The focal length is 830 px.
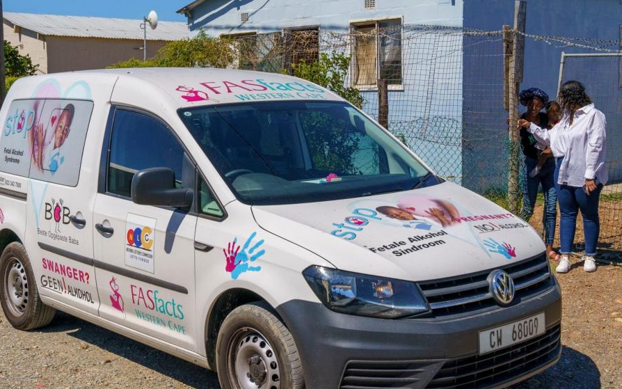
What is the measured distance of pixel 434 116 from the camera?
479 inches

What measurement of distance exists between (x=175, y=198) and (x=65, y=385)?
162 cm

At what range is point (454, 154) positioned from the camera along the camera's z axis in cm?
1185

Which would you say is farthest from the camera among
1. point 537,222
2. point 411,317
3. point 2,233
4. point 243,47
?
point 243,47

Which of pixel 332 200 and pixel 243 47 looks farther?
pixel 243 47

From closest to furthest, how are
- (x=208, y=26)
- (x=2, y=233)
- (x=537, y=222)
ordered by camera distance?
(x=2, y=233)
(x=537, y=222)
(x=208, y=26)

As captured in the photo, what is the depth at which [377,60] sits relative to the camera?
1122 centimetres

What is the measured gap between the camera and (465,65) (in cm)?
1212

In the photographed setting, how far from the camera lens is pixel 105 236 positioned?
524 cm

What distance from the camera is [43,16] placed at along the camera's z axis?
31552 millimetres

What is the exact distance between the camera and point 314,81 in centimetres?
1031

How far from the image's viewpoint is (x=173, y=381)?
17.6 ft

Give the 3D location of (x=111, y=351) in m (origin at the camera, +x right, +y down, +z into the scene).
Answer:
(-1.45, 1.13, 6.08)

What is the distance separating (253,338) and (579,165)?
405 centimetres

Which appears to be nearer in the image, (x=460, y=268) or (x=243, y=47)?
(x=460, y=268)

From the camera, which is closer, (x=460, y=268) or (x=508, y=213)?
(x=460, y=268)

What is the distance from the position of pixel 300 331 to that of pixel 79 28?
2773cm

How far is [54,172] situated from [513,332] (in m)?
3.35

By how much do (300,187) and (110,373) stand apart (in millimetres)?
1940

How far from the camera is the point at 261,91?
215 inches

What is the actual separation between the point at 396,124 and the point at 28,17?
22914mm

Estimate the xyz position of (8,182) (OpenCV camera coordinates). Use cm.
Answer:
(-232, -9, 640)

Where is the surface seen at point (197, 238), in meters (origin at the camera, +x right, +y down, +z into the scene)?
(-0.63, 0.24, 4.61)
